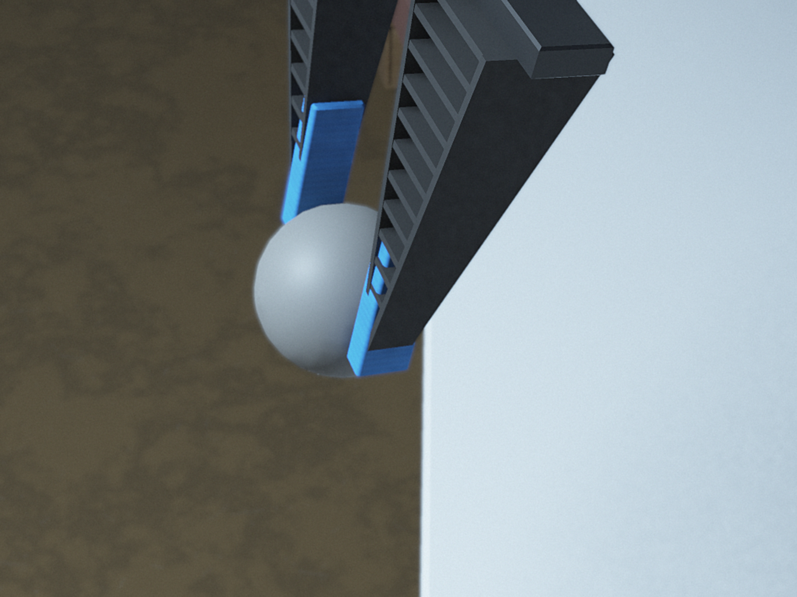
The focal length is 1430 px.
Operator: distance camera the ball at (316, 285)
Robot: 12.1 inches
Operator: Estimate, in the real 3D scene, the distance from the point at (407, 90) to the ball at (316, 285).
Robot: 2.4 inches
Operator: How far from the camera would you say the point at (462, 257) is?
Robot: 10.9 inches
